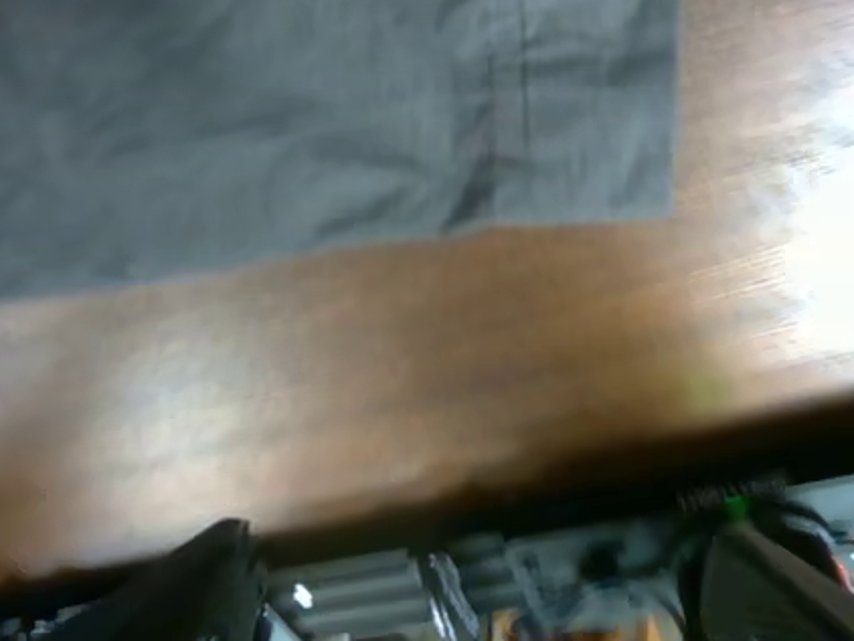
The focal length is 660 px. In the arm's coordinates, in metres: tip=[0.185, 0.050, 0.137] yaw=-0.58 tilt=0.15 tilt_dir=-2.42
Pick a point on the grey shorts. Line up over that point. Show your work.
Grey shorts: pixel (132, 116)
Going straight down, the gripper lands at: (500, 178)
Error right in the image ≈ -0.121 m
Error up in the image ≈ 0.020 m
Image right, in the arm's axes = (cos(yaw), sin(yaw)) = (cos(-0.58), sin(-0.58)) = (0.836, -0.548)
Image up, in the arm's axes = (-sin(yaw), cos(yaw)) = (0.548, 0.836)
Move = error right * image right + error up * image up = -0.121 * (0.836, -0.548) + 0.020 * (0.548, 0.836) = (-0.090, 0.083) m
Goal = tip + move = (0.185, 0.050) + (-0.090, 0.083) = (0.095, 0.133) m
Distance to move = sqrt((-0.090)^2 + 0.083^2) = 0.122 m
Lined up before moving (within 0.02 m)? 0.122 >= 0.02, so no
